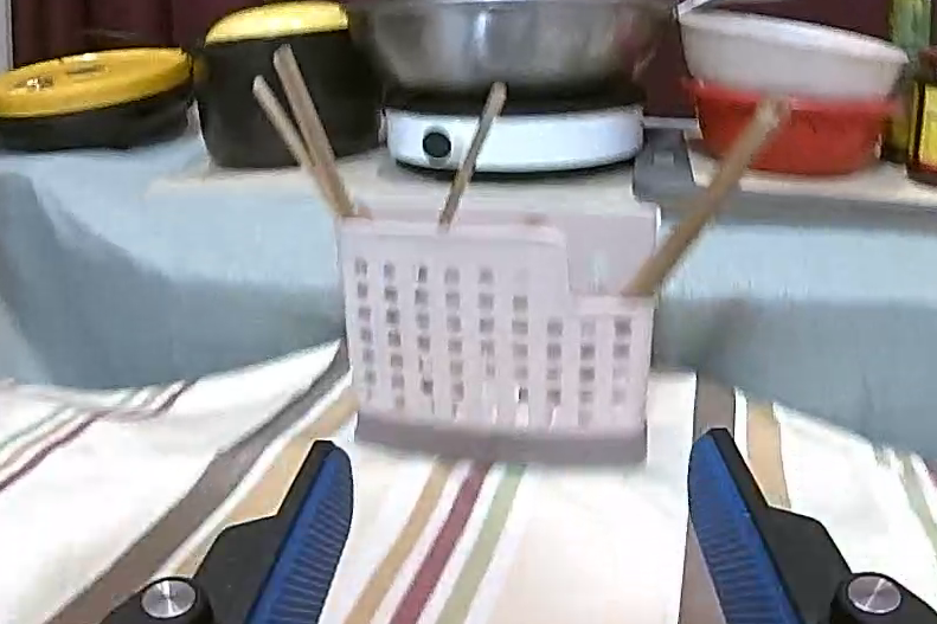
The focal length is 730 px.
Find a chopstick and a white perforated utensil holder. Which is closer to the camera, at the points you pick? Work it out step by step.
Chopstick: pixel (769, 118), depth ≈ 31.0 cm
White perforated utensil holder: pixel (493, 338), depth ≈ 41.2 cm
Comparison: 31.0 < 41.2
Answer: chopstick
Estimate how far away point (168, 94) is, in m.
0.84
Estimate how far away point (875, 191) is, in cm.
58.7
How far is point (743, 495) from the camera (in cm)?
9.9
